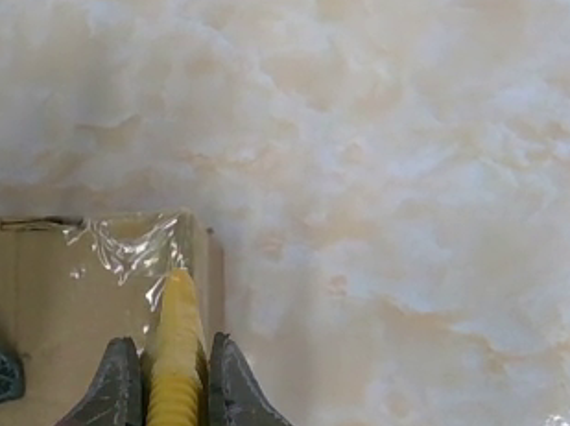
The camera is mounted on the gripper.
**Question:** Estimate how far from the lens the spot at pixel 506,318 is. In cm, please. Number only.
**Answer:** 27.7

**Question:** The spot at pixel 340,56 is further than the spot at pixel 82,220 by how much (cm)? Number only.
**Answer:** 7.6

**Question:** What's the distance to the spot at pixel 340,353 from the camera position (cm)? Number only.
**Answer:** 27.8

**Question:** what depth is the spot at pixel 327,318 at
In cm, please. Number only.
**Answer:** 28.1

**Question:** Straight-line distance, the spot at pixel 275,231 to the spot at pixel 82,220 (cm)? Number only.
**Answer:** 8.7

**Question:** How far is the spot at pixel 275,231 from me, looking through this camera (cm)? Number only.
**Answer:** 28.9

